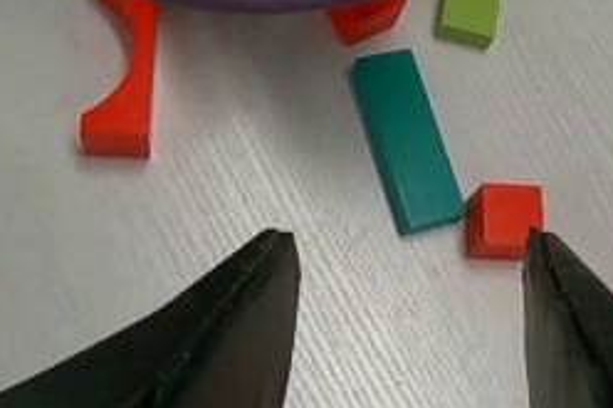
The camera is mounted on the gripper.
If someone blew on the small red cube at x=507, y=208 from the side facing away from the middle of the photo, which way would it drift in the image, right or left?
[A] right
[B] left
[B] left
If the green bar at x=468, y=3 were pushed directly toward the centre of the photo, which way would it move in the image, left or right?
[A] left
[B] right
[A] left
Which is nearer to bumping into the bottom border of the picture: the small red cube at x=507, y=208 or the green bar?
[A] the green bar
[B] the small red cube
[B] the small red cube
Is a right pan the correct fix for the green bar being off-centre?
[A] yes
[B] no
[A] yes
